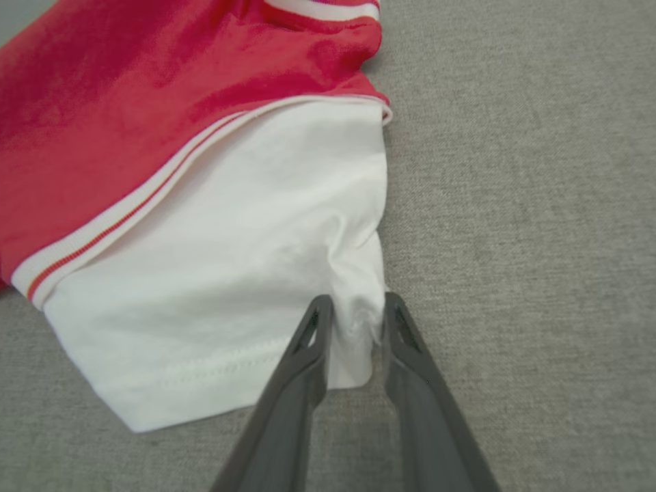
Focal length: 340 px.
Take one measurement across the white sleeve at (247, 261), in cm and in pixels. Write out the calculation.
Physical size ≈ 11.2 cm
Edges: (41, 306), (378, 234)
Apparent size = √((378 − 41)² + (306 − 234)²) = 345 px
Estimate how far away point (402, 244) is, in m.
0.110
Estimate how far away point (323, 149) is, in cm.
11.1
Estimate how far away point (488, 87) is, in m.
0.136
